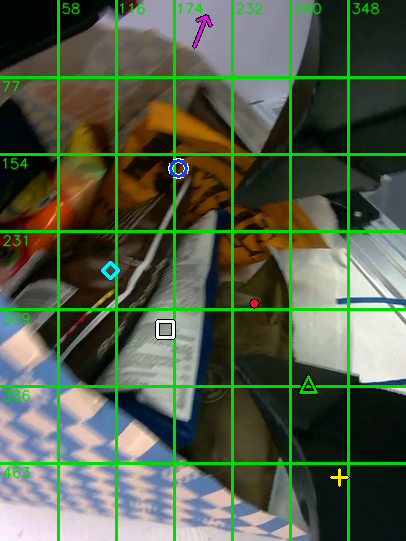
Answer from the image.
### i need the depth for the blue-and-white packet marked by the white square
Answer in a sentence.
The z-distance from the camera to the blue-and-white packet marked by the white square is 0.168 m.

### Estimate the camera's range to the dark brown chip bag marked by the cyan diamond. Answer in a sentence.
The range from the camera to the dark brown chip bag marked by the cyan diamond is 0.175 m.

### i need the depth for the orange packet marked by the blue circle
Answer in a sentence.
The distance from the camera to the orange packet marked by the blue circle is 0.214 m.

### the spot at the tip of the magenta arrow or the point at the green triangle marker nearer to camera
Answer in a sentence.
When the spot at the tip of the magenta arrow and the point at the green triangle marker are compared by distance to the camera, the closer is the point at the green triangle marker.

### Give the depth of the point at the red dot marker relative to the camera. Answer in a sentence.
The scene depth at the point at the red dot marker is 0.255 m.

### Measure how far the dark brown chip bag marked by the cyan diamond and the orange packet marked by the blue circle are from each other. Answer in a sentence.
The distance separating the dark brown chip bag marked by the cyan diamond and the orange packet marked by the blue circle is roughly 0.083 m.

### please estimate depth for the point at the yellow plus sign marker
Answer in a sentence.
The camera is separated from the point at the yellow plus sign marker by 0.068 m.

